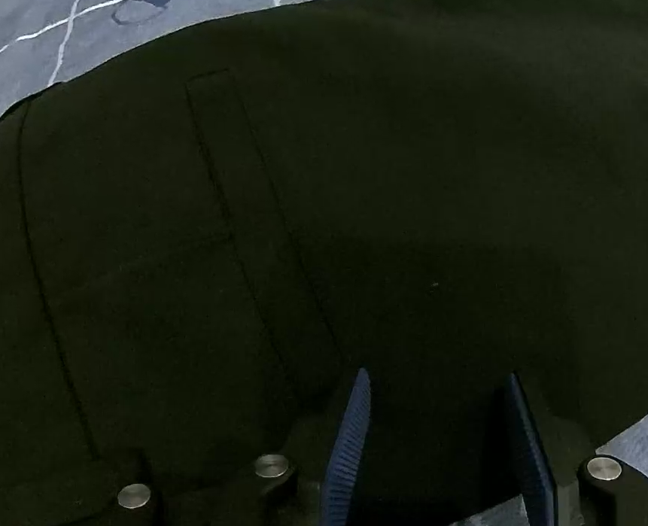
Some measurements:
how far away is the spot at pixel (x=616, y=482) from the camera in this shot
The depth is 6.2 centimetres.
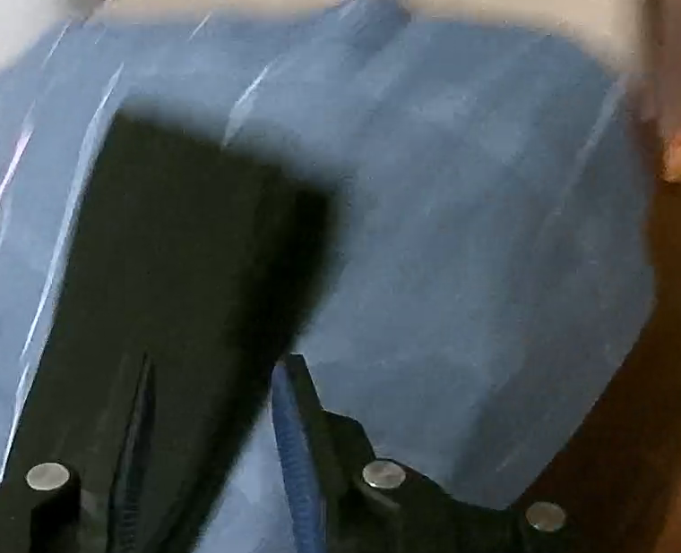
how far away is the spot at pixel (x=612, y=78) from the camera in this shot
The depth is 17.8 centimetres.
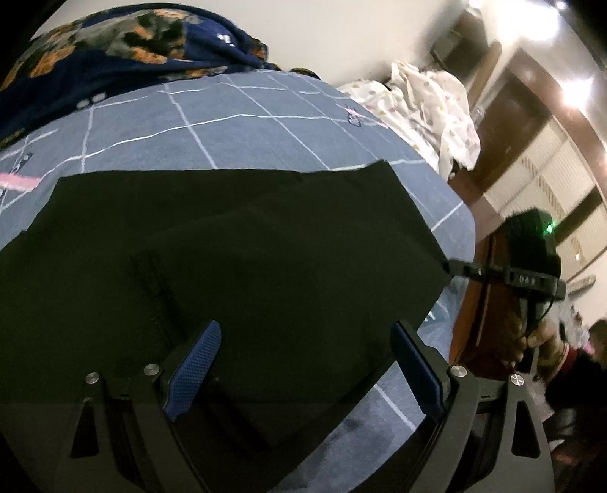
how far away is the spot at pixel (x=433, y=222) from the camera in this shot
The depth is 29.9 centimetres.
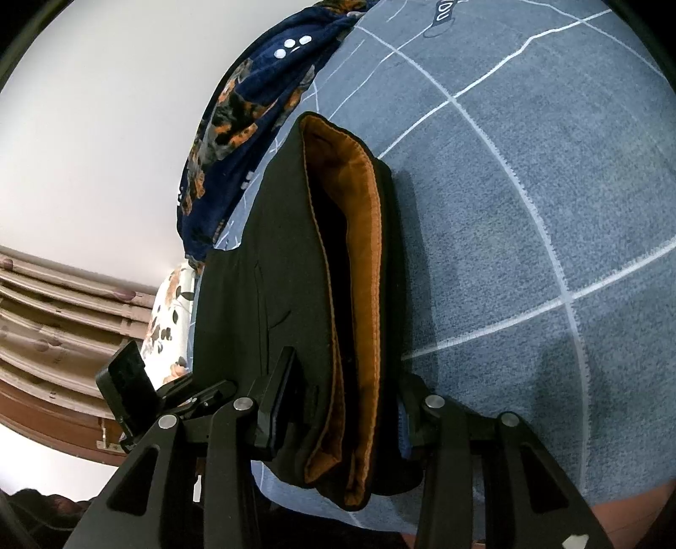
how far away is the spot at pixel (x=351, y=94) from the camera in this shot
The depth is 21.8 centimetres.
